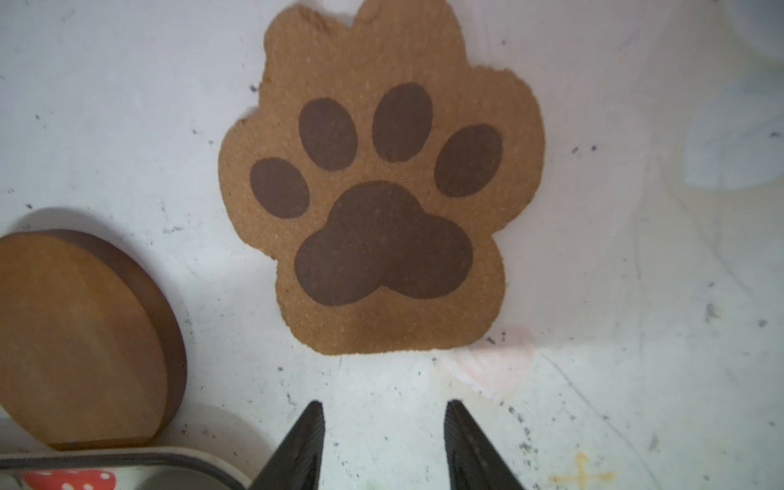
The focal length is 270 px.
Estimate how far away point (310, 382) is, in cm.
12.8
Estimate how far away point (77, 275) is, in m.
0.120
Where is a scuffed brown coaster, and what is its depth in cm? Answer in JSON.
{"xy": [382, 160], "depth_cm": 9.9}
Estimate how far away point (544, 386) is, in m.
0.114
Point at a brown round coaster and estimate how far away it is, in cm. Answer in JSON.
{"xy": [91, 339], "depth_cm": 12.6}
